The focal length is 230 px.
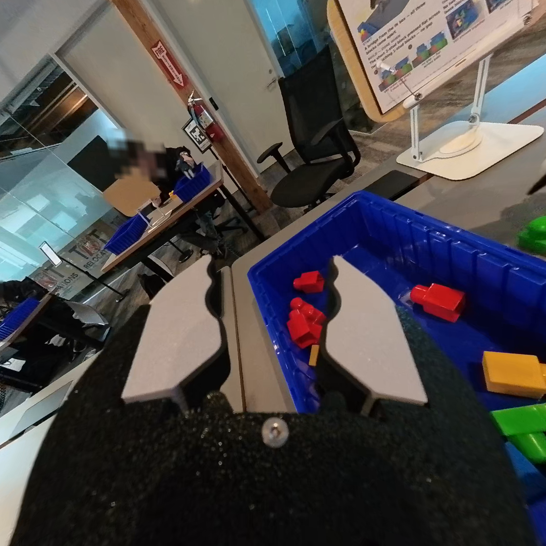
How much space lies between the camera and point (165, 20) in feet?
8.605

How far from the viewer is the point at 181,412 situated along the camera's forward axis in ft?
0.213

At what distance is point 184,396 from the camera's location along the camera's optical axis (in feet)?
0.207

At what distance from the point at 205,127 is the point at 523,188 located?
2.296 m

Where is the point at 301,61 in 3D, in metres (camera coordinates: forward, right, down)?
(3.134, 0.395, -2.896)

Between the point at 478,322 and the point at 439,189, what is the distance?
30.7 centimetres

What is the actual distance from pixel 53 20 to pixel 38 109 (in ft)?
3.334

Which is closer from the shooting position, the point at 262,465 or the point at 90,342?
the point at 262,465

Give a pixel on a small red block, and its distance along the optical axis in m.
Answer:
(308, 282), 0.449 m

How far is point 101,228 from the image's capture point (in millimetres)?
3987

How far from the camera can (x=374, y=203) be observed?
0.402 metres

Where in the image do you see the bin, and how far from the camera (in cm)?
(295,339), 34.4 cm

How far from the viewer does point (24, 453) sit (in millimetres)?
659

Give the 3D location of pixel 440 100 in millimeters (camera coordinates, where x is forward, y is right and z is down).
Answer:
(2224, 1624, -1677)

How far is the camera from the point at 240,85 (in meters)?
3.097

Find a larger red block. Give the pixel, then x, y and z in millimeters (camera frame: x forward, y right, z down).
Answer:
[437, 301], at (300, 216, 37)

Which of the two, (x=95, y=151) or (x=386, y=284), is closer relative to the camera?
(x=386, y=284)

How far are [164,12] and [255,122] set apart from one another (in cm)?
144.7

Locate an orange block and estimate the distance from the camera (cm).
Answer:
[514,375], 22.0 cm

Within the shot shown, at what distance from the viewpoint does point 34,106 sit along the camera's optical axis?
2879mm

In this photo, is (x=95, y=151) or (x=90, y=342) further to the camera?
(x=90, y=342)
